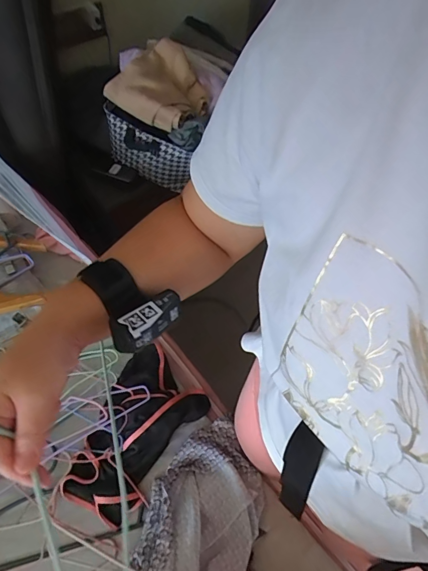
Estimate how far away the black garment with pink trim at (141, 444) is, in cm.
73.8
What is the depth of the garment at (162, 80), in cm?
100.5
